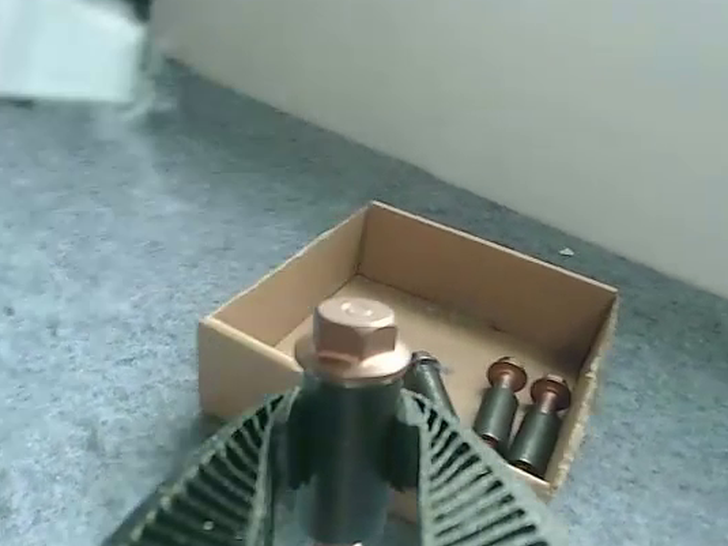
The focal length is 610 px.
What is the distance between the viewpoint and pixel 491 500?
0.090 metres

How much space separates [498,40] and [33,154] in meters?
0.360

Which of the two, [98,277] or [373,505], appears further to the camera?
[98,277]

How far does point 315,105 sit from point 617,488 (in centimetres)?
44.4

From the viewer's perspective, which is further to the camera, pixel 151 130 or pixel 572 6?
pixel 151 130

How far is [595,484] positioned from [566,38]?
304 mm

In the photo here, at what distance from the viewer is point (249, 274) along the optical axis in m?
0.378

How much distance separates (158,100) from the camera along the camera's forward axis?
1.978 feet

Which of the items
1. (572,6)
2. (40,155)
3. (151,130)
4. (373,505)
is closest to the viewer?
(373,505)

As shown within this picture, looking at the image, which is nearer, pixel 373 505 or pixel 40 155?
pixel 373 505

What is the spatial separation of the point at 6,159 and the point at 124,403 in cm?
27.8

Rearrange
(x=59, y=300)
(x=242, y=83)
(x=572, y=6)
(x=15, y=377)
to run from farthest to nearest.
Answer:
(x=242, y=83) → (x=572, y=6) → (x=59, y=300) → (x=15, y=377)

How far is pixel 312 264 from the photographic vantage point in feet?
1.068

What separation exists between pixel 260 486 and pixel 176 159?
44.4 centimetres

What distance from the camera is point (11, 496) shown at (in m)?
0.236

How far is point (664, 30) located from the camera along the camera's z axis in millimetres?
386

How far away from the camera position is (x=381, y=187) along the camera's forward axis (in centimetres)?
50.6

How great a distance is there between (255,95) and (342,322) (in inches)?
22.75

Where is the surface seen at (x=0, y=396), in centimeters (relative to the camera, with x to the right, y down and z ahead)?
(-15.9, 5.4, 27.6)

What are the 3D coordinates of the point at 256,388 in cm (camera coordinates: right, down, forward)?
(-4.4, 4.7, 25.1)

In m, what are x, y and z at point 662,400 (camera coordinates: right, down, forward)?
(0.160, 0.069, 0.323)

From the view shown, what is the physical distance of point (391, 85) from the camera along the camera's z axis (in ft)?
1.747

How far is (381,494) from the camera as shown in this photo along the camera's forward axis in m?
0.118
